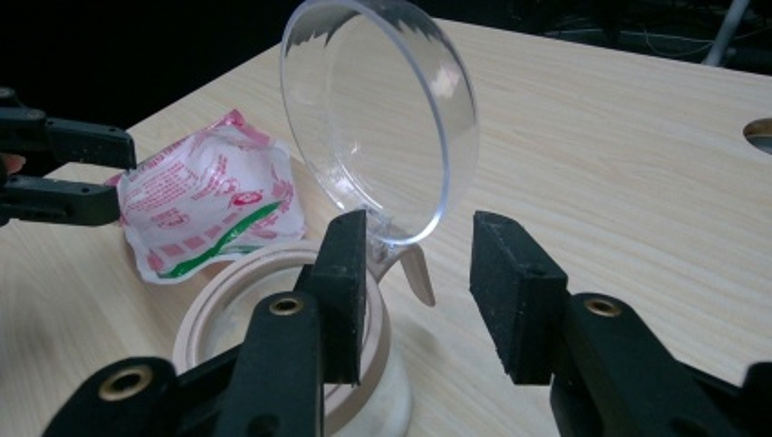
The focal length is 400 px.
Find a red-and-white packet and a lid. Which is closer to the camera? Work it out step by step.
Red-and-white packet: at (208, 197), depth ≈ 28.9 cm
Lid: at (375, 86), depth ≈ 13.9 cm
Compare the depths: 13.9 < 28.9
Answer: lid
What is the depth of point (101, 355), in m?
0.258
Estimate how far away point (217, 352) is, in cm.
15.3
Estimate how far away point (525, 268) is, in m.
0.075
